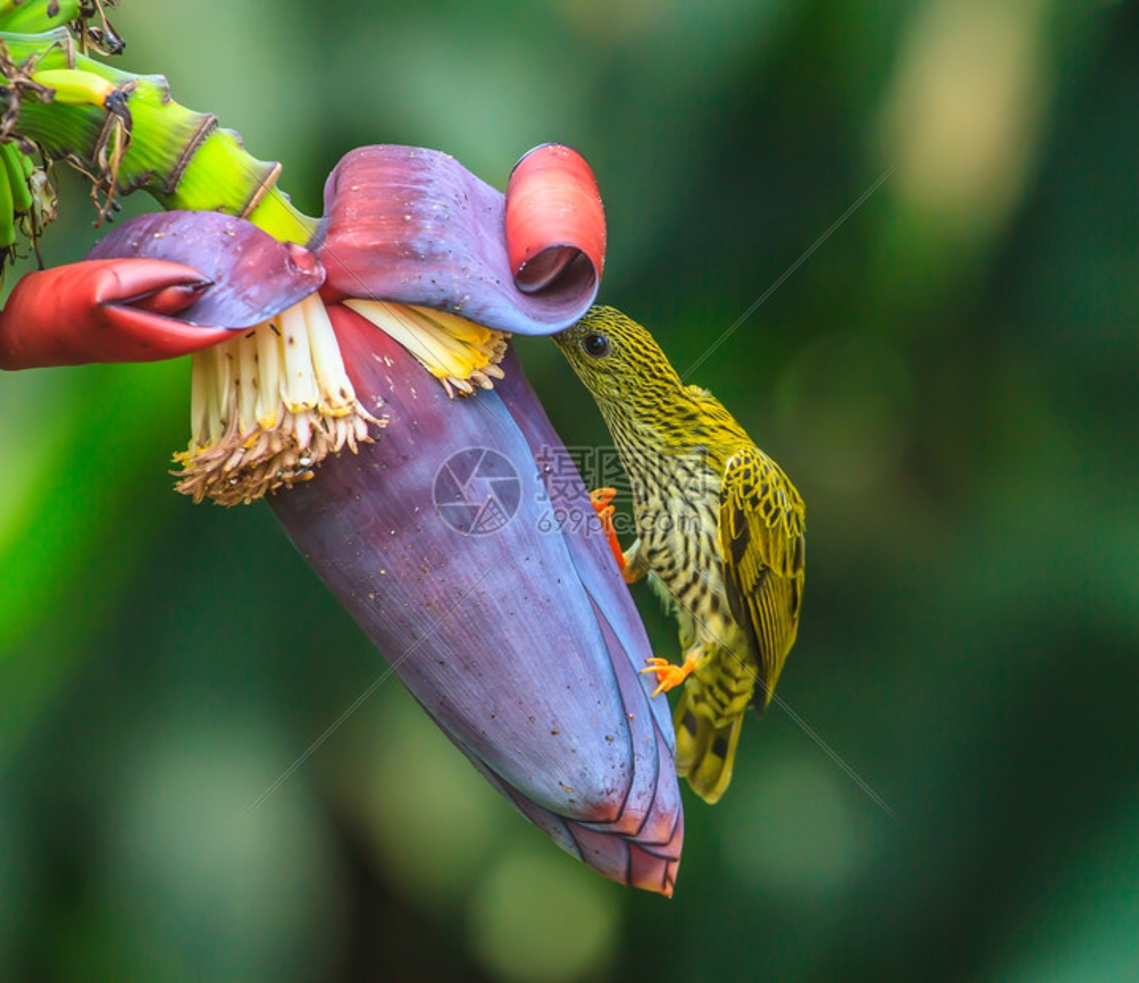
How wide does the hand have to open to take the pointed purple bud at pixel <498, 608>? Give it in millimetres.
About 70 mm across.
Estimate the physical length of the pointed purple bud at pixel <498, 608> from the picture. Give it in millimetres.
I'd put the pointed purple bud at pixel <498, 608> at 195 mm.
At what distance from the camera does the pointed purple bud at pixel <498, 608> appear? Give it in millimetres.
That's 472 mm.
